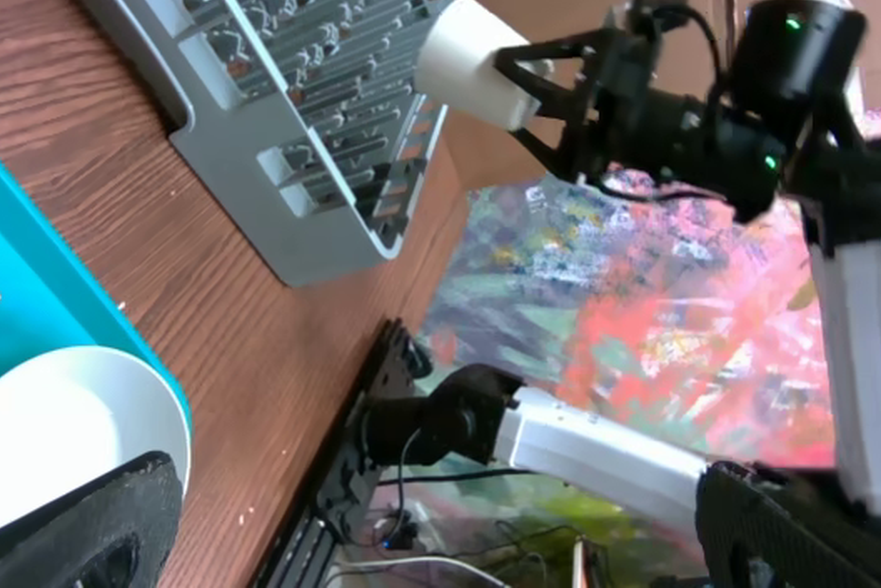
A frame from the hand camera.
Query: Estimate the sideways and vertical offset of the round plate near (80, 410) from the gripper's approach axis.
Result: Go 7.7 inches left and 4.6 inches down.
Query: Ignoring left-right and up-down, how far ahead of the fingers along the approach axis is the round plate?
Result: About 6.5 inches along the axis.
